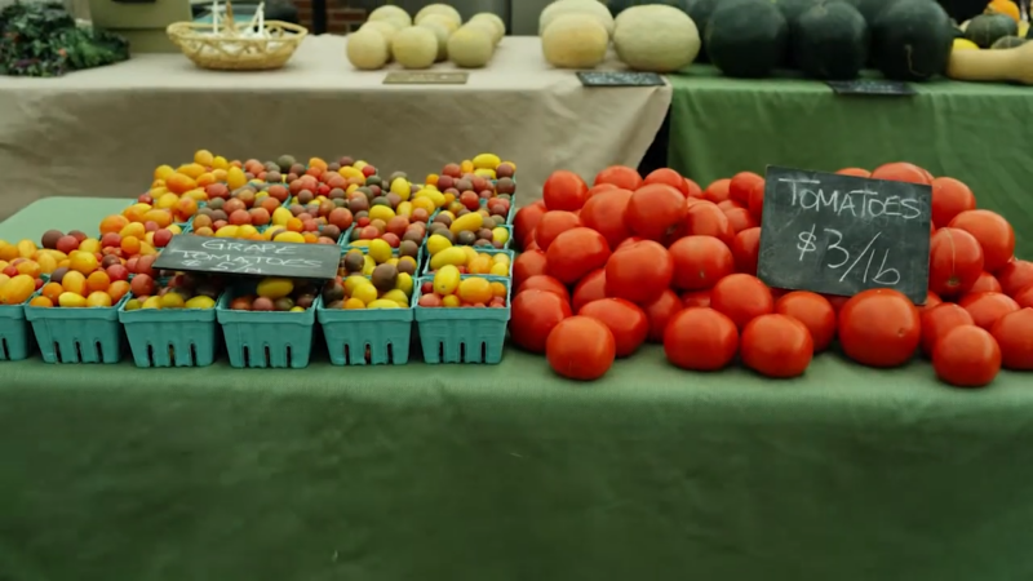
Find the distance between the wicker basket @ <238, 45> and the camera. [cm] Roughly 262.8 centimetres from the viewpoint.
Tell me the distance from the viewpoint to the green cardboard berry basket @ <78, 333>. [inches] 60.1 inches.
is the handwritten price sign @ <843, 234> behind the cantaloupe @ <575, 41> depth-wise nope
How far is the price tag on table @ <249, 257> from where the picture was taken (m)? 1.541 metres, roughly.
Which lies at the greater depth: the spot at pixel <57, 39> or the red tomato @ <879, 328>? The spot at pixel <57, 39>, by depth.
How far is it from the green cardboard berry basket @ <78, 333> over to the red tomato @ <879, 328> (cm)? Somewhere around 88.9 centimetres.
